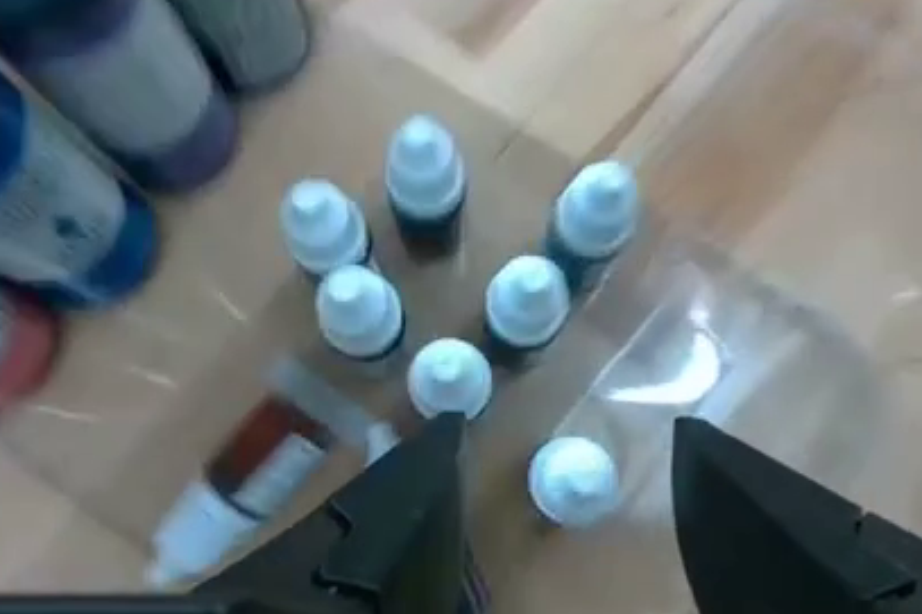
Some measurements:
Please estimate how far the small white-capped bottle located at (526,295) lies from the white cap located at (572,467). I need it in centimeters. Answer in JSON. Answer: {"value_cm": 3.5}
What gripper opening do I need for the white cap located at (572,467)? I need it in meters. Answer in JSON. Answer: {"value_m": 0.017}
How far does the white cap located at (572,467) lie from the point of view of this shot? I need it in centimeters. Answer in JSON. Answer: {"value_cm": 13.9}
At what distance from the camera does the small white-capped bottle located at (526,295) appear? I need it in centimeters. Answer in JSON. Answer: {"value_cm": 14.7}
